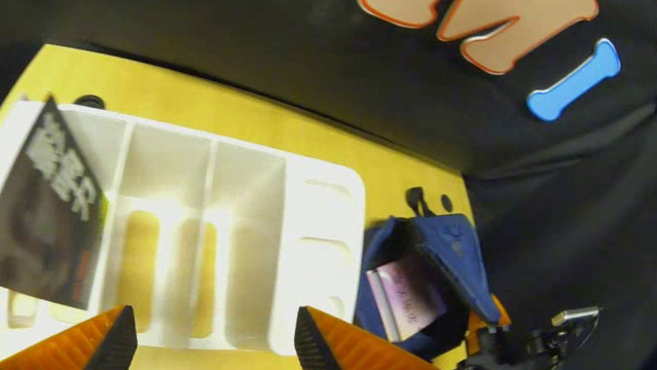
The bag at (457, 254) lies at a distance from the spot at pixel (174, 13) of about 603 mm.
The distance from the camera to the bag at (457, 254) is 530 mm.
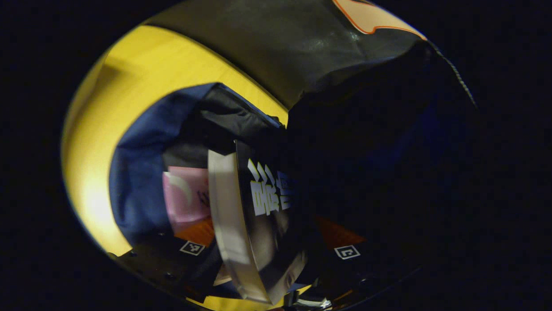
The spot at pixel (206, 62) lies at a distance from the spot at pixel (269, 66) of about 169 mm.
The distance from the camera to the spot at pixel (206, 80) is 235 mm.
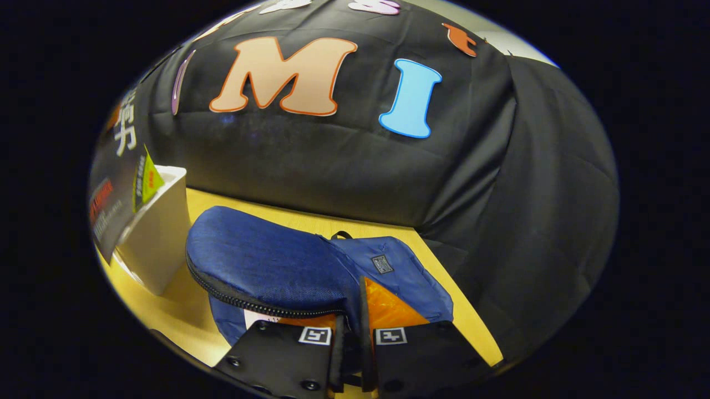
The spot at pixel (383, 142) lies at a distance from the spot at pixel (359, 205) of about 235 mm.
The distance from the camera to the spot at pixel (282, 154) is 451 mm.
